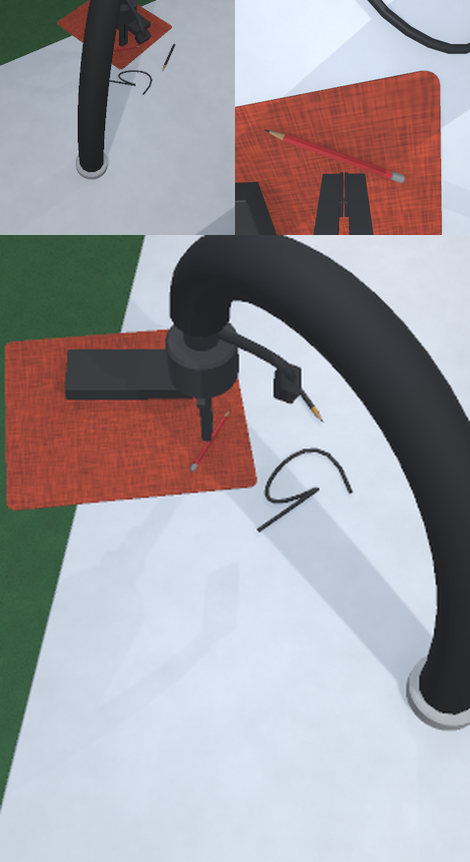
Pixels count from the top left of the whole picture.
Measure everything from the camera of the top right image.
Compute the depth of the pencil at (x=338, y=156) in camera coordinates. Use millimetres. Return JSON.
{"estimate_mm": 146}
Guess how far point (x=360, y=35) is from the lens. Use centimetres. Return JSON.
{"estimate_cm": 12.0}
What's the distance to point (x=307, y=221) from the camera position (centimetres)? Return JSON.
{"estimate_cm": 18.4}
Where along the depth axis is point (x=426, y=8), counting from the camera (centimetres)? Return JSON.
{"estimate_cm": 11.4}
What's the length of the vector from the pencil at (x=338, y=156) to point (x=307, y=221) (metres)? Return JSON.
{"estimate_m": 0.088}
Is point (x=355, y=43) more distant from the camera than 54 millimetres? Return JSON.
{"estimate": true}
